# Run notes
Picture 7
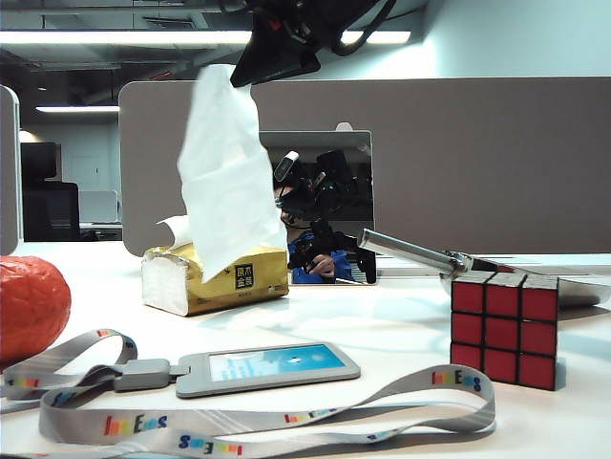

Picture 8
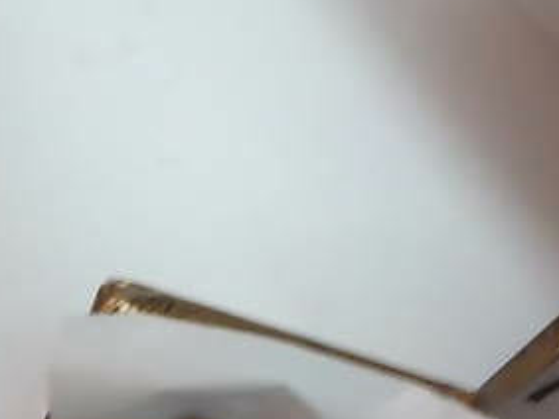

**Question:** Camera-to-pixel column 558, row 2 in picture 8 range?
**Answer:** Approx. 20.2 in

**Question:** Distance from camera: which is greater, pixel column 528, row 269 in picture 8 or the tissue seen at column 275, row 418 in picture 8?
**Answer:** Pixel column 528, row 269 in picture 8

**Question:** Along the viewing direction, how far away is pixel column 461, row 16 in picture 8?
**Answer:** Approx. 19.5 in

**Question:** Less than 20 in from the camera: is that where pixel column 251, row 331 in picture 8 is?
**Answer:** Yep

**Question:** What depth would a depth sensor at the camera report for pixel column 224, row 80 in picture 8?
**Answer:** Approx. 17.4 in

